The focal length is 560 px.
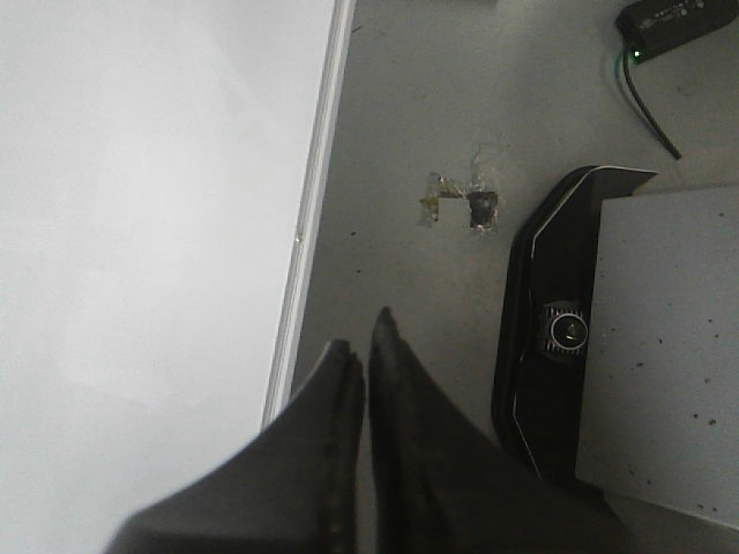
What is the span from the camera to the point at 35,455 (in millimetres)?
246

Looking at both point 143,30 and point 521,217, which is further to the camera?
point 521,217

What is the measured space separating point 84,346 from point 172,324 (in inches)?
1.48

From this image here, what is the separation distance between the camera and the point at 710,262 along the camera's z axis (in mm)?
603

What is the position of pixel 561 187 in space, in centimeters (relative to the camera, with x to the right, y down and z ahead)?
(32.6, -10.9, 96.8)

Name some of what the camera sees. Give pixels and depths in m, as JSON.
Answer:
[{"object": "green light", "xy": [636, 54], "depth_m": 1.027}]

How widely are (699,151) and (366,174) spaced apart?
1.915ft

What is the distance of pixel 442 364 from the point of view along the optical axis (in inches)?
38.49

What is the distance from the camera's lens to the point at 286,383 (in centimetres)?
33.1

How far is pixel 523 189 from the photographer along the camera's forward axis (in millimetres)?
1010

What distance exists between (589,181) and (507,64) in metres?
0.29

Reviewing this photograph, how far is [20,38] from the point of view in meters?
0.23

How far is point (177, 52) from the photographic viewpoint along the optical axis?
26.2cm

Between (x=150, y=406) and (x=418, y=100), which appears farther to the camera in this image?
(x=418, y=100)

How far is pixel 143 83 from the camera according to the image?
0.25 meters

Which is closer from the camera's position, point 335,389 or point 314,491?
point 314,491

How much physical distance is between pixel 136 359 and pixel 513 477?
0.751 feet

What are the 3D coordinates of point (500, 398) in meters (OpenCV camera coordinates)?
(0.215, 0.244, 0.941)
